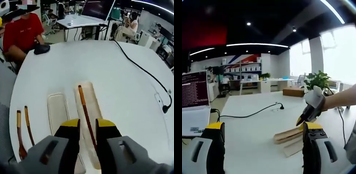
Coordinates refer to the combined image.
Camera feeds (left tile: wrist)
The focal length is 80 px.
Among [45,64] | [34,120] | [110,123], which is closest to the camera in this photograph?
[110,123]

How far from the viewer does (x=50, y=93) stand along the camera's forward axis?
0.213 metres

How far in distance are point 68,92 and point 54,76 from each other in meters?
0.086

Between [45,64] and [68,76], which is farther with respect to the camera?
[45,64]

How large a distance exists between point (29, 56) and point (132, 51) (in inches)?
25.72

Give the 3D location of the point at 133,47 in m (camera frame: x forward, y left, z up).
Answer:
(0.466, -0.367, 0.311)

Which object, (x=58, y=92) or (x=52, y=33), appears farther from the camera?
(x=52, y=33)

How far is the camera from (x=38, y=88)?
21.8cm

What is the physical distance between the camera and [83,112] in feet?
0.621

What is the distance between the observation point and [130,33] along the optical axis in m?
1.490

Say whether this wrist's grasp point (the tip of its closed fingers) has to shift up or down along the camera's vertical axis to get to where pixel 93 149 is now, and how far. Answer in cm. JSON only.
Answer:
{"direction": "down", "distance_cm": 9.6}

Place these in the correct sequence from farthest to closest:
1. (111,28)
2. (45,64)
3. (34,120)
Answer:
(111,28), (45,64), (34,120)

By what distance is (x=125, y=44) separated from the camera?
0.471m

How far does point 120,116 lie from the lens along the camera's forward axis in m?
0.189

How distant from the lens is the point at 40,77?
24.2 cm

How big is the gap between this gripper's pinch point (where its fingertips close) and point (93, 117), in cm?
5.8

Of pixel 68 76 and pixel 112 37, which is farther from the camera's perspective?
pixel 112 37

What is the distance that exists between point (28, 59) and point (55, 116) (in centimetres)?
34.2

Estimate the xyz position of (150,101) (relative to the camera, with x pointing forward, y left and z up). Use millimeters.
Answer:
(219, -246, -59)

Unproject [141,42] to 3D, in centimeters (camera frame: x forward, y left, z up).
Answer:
(233.3, -244.9, 197.6)

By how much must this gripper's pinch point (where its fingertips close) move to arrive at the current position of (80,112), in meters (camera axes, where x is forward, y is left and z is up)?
(0.061, 0.026, -0.014)

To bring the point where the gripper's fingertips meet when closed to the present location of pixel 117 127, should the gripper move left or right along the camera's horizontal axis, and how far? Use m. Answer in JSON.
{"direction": "right", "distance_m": 0.072}

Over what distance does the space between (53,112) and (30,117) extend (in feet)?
0.247

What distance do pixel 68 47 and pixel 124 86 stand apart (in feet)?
1.089

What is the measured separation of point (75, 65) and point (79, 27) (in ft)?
0.774

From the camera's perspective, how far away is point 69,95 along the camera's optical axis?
0.216 meters

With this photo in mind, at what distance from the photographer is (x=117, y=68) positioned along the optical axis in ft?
0.973
